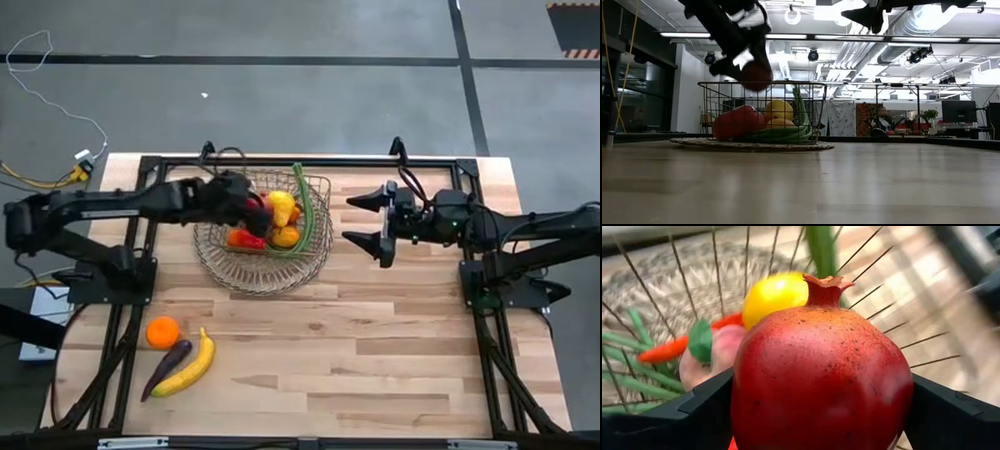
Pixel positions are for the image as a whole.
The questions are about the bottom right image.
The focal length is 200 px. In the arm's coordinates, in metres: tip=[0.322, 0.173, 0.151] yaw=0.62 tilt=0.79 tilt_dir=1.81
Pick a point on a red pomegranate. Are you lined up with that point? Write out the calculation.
Red pomegranate: at (819, 369)
Going straight down, the gripper lands at: (821, 374)
Gap right in the picture ≈ -0.019 m
Gap up in the picture ≈ -0.008 m (as if seen from straight overhead; perspective puts the point's pixel above the landing spot)
Picture right, in the arm's axes = (cos(yaw), sin(yaw)) = (cos(0.62), sin(0.62)) = (0.814, 0.581)
Picture up, in the arm's axes = (-sin(yaw), cos(yaw)) = (-0.581, 0.814)
Move = gap right × picture right + gap up × picture up = -0.019 × (0.814, 0.581) + (-0.008) × (-0.581, 0.814) = (-0.011, -0.018) m
Goal = tip + move = (0.322, 0.173) + (-0.011, -0.018) = (0.311, 0.155) m
Distance to move = √((-0.011)² + (-0.018)²) = 0.021 m
Lined up (within 0.02 m)? 0.021 ≥ 0.02, so no
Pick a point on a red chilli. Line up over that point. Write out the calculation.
Red chilli: at (667, 349)
Going straight down, the gripper lands at: (821, 374)
Gap right in the picture ≈ -0.108 m
Gap up in the picture ≈ 0.041 m
Picture right, in the arm's axes = (cos(yaw), sin(yaw)) = (cos(0.62), sin(0.62)) = (0.814, 0.581)
Picture up, in the arm's axes = (-sin(yaw), cos(yaw)) = (-0.581, 0.814)
Move = gap right × picture right + gap up × picture up = -0.108 × (0.814, 0.581) + 0.041 × (-0.581, 0.814) = (-0.112, -0.029) m
Goal = tip + move = (0.322, 0.173) + (-0.112, -0.029) = (0.210, 0.144) m
Distance to move = √((-0.112)² + (-0.029)²) = 0.116 m
Lined up already (within 0.02 m)? 0.116 ≥ 0.02, so no
